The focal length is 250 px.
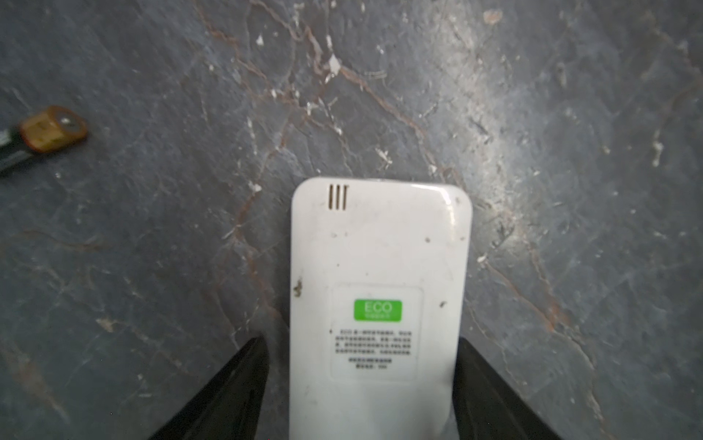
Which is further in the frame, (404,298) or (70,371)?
(70,371)

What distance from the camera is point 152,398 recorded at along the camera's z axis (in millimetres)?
100

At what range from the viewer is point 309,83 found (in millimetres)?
85

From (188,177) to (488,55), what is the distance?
0.368 ft

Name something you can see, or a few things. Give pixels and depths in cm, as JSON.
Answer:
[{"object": "white remote", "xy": [380, 267], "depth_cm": 7.6}]

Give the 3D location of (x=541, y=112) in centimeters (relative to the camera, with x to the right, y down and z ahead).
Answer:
(6.5, -3.3, 8.6)

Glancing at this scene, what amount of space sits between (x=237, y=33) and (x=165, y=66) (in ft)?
0.09

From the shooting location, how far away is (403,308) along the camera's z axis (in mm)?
78

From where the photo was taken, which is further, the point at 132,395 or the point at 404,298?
the point at 132,395

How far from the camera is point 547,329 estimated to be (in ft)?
0.32

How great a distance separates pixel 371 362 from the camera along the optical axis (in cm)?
8.0

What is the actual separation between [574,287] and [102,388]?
19.1 cm

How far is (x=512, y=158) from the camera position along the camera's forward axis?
0.289ft

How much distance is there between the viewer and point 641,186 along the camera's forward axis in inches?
3.52

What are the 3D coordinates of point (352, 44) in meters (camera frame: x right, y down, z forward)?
(-0.001, -0.053, 0.083)

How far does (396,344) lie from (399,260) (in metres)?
0.03

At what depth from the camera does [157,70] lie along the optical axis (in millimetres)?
84

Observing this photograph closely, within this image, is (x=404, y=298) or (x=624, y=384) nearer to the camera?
(x=404, y=298)
